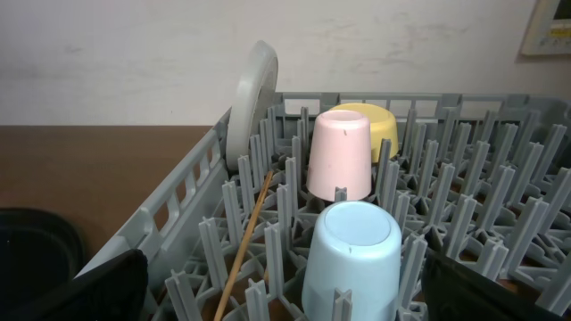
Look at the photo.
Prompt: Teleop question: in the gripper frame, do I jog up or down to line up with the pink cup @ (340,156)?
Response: down

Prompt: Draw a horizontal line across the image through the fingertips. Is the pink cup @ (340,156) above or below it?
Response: above

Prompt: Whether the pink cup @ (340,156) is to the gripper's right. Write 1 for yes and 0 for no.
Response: 1

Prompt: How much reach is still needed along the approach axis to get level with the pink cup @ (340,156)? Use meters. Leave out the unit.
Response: 0.199

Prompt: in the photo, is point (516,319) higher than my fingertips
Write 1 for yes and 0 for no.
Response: 0

